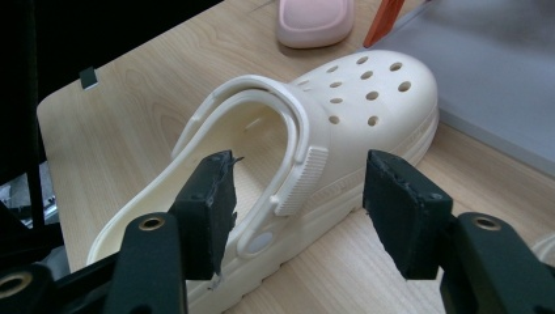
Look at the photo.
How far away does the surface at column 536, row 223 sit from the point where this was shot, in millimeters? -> About 177 mm from the camera.
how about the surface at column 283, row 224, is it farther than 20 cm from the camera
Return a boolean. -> False
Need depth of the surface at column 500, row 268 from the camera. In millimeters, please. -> That's 55 mm.
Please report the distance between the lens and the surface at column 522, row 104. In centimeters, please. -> 21.9 cm, roughly.
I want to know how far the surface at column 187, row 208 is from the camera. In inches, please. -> 2.8 in, roughly.
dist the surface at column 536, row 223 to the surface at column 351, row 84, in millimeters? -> Estimated: 145 mm.
